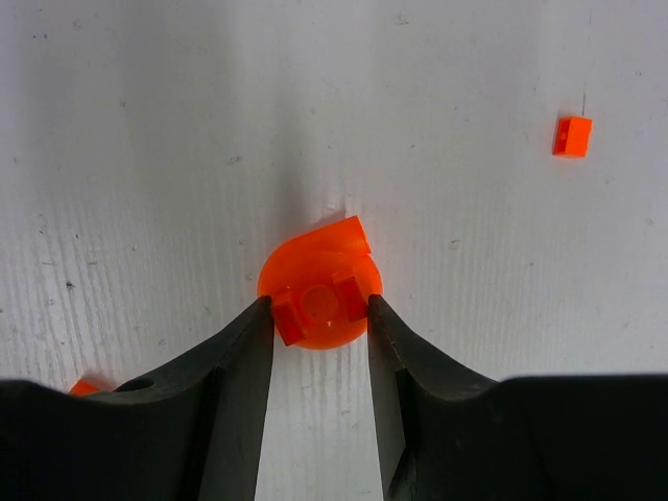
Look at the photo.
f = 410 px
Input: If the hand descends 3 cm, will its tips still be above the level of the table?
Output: no
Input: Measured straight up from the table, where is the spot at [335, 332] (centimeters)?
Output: 1.6 cm
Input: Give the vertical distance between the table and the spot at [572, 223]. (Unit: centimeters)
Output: 0.0 cm
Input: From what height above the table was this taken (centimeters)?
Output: 15.6 cm
